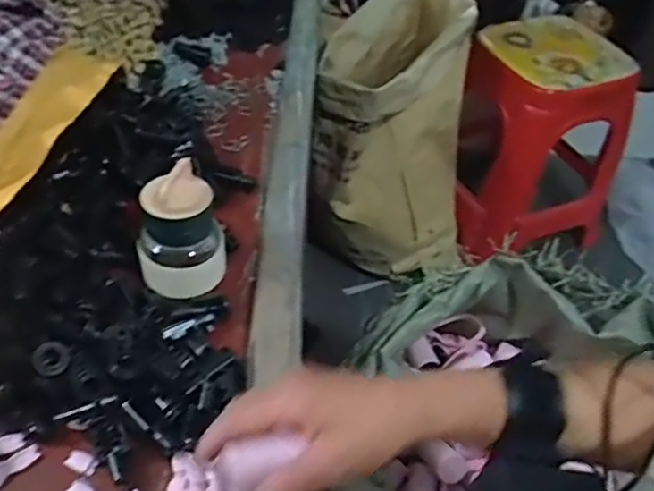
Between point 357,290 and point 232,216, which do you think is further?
point 357,290

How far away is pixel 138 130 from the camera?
680 millimetres

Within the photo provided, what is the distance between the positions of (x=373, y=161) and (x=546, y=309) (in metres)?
0.588

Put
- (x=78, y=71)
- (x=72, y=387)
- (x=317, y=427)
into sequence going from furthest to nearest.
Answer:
1. (x=78, y=71)
2. (x=72, y=387)
3. (x=317, y=427)

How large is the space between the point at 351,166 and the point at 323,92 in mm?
163

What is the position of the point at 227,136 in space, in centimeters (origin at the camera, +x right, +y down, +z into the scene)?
(-12.4, -13.5, 78.3)

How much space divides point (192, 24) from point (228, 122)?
25.1cm

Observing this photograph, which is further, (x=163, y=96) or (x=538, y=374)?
(x=163, y=96)

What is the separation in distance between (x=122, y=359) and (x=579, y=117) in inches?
43.25

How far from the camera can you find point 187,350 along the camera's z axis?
0.533 metres

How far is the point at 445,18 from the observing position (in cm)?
131.1

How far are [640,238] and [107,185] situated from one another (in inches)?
50.94

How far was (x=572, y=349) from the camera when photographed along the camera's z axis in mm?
745

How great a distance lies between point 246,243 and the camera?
0.658 metres

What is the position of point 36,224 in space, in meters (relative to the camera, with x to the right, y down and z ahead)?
(-0.281, -0.020, 0.596)

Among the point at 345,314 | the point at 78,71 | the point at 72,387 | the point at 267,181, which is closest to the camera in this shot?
the point at 72,387

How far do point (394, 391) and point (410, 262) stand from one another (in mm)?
1095

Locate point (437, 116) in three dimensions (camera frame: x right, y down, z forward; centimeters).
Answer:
(21.4, -25.3, 127.6)

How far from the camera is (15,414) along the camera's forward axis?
489mm

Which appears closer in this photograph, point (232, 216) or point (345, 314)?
point (232, 216)

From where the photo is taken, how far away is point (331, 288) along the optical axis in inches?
57.62

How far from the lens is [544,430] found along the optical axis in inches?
14.74

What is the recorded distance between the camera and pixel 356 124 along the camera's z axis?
1.167 meters
